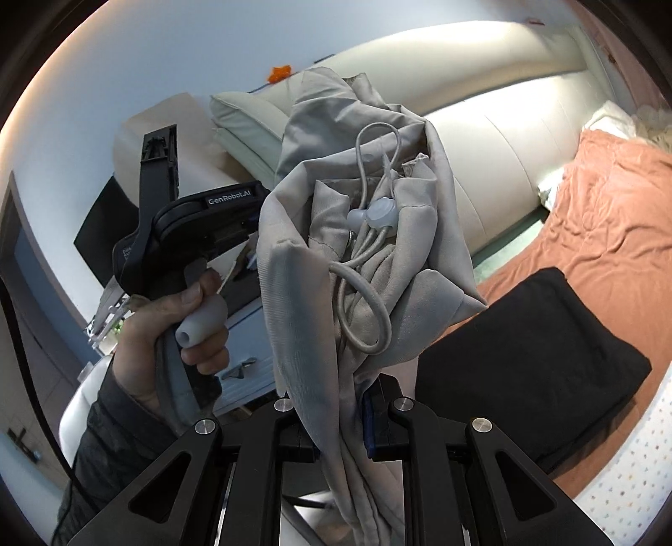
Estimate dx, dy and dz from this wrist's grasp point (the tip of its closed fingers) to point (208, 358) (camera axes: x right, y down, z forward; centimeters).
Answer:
(-9.8, 1.5, 4.0)

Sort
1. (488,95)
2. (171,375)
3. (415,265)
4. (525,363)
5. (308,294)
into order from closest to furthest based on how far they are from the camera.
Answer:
(308,294) < (415,265) < (171,375) < (525,363) < (488,95)

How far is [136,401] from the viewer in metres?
0.14

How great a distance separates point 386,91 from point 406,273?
622mm

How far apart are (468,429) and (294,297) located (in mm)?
68

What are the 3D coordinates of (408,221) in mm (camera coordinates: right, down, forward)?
(28, -27, 98)

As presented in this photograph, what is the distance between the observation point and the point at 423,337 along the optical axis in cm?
9.7

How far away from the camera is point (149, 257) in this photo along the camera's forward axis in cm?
13.4

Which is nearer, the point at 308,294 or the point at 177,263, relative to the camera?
the point at 308,294

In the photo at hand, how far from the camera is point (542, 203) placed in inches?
20.96

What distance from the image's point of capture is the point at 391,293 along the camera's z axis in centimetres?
9.4

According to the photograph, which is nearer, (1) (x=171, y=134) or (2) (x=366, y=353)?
(2) (x=366, y=353)

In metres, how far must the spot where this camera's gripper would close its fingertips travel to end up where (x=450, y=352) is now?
0.25

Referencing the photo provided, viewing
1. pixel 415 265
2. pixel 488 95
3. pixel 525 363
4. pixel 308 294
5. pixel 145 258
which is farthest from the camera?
pixel 488 95

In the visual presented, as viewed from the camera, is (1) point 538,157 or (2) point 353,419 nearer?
(2) point 353,419

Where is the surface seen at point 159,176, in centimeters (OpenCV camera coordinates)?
(-13.3, -8.3, 14.3)

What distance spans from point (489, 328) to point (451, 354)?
0.227 feet

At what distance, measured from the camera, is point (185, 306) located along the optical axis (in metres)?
0.16

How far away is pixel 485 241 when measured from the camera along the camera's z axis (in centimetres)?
61.1

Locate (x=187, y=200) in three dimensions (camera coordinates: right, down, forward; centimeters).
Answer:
(-9.9, -5.8, 14.1)

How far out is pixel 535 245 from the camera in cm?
48.6

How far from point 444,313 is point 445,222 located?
0.04m

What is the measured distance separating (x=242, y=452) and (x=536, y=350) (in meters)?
0.34

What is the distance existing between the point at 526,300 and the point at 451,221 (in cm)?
31.5

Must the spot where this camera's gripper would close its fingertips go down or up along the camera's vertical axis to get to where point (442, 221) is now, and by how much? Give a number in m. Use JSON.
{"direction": "up", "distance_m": 0.066}

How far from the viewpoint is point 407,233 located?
0.319 feet

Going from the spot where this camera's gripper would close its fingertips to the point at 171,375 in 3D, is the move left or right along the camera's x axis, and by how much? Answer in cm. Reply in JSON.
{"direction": "left", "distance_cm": 12.7}
